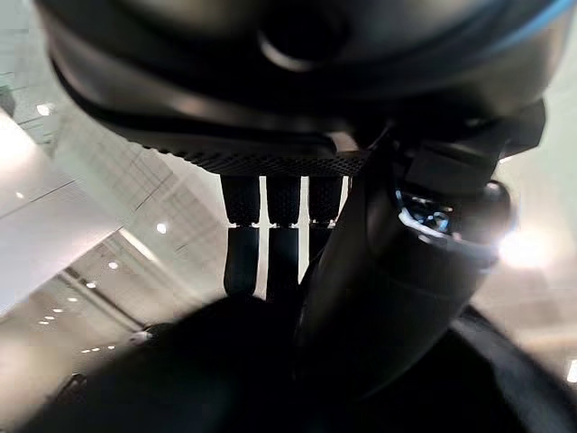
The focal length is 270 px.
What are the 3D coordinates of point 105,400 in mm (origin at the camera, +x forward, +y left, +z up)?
(63, 46, -40)

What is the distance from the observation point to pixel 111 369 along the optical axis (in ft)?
0.237

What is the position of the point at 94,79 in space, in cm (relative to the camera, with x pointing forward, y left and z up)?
(5.5, 4.2, 3.0)

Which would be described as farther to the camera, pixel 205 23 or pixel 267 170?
pixel 267 170

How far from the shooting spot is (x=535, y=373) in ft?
0.274

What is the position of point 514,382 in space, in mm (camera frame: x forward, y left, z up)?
(81, -63, -46)

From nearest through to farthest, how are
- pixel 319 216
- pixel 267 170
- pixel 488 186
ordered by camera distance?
pixel 488 186, pixel 267 170, pixel 319 216

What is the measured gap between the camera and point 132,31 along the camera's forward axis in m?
0.048

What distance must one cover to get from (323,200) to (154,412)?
0.098m

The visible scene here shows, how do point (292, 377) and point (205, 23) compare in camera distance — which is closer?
point (205, 23)

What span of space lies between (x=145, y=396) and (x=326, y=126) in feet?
0.248

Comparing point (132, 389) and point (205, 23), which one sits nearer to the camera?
point (205, 23)

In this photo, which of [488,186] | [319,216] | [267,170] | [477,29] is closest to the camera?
[477,29]

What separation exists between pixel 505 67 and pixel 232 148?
5.3 centimetres

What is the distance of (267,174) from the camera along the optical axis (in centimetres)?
9.3

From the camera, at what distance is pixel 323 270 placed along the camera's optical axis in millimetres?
75

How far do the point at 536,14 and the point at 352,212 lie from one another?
0.040 m

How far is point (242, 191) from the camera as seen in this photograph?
127 millimetres

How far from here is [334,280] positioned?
0.072 metres

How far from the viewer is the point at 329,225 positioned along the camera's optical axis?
13.5 cm

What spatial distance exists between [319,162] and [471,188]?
0.036 meters

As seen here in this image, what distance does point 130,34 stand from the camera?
0.048m

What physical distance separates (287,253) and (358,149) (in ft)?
0.290
